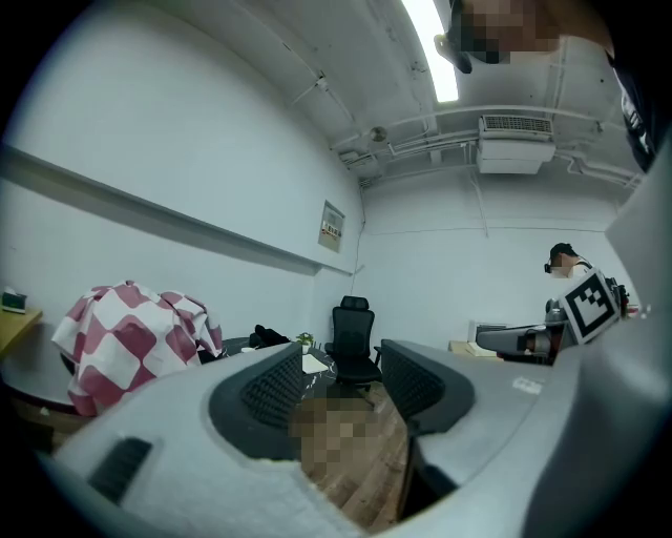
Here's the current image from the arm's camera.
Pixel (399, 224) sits 213.2 centimeters from the camera.
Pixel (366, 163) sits 201.7 centimeters from the camera.
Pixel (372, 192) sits 247.3 centimeters from the camera.
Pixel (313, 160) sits 155.2 centimeters from the camera.
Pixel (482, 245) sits 149.6 centimeters from the camera.
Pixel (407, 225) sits 206.1 centimeters from the camera.
